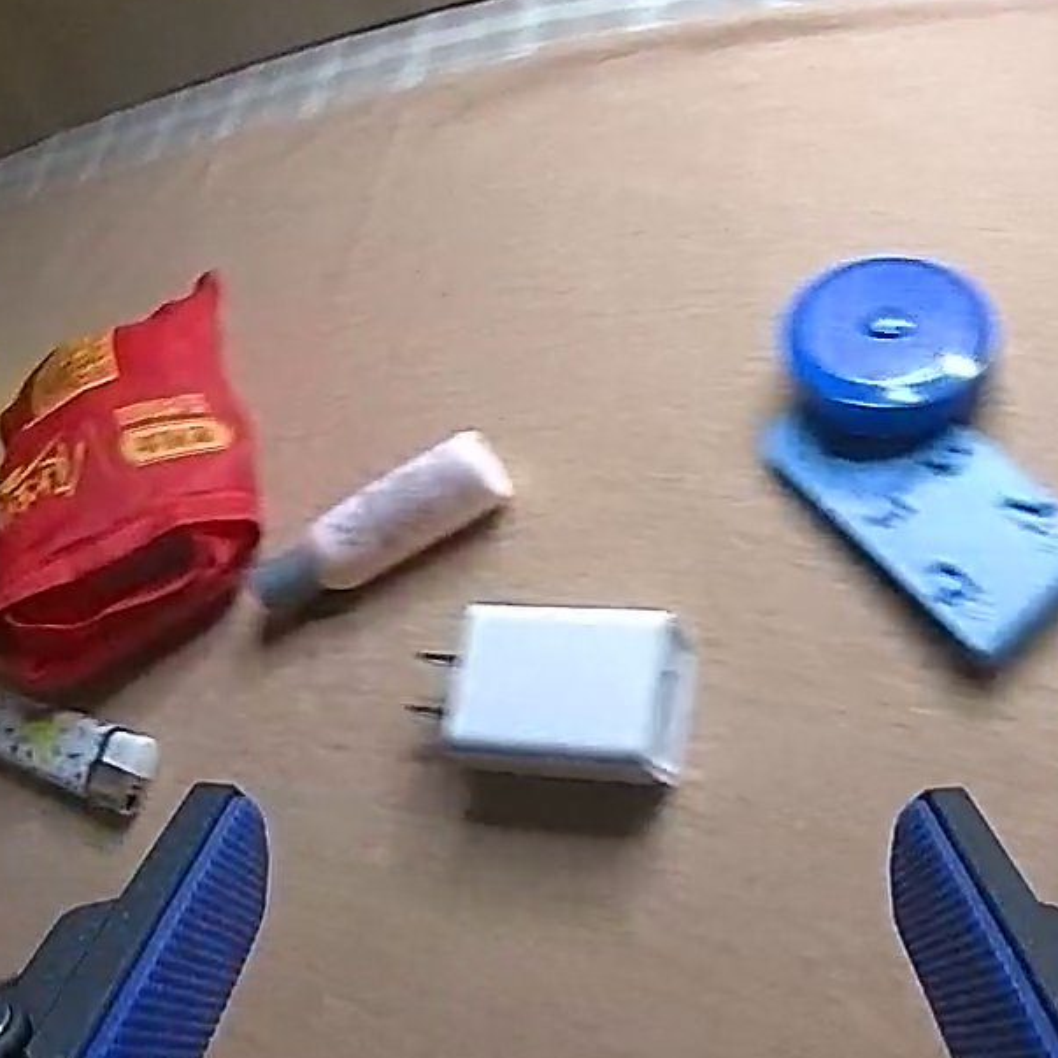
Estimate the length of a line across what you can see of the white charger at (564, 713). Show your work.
True span ≈ 3.6 cm
Edge pixels: (556, 778), (579, 607)
Span in pixels = √((579 - 556)² + (778 - 607)²) = 173 px
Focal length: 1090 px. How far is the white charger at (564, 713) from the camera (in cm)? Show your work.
Depth = focal length · true span / span in pixels = 1090 · 3.6 / 173 = 22.7 cm
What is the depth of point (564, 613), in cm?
23.4
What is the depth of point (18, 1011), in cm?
7.4
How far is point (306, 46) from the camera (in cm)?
43.7
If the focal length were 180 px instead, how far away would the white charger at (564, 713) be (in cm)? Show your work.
Depth = focal length · true span / span in pixels = 180 · 3.6 / 173 = 3.7 cm
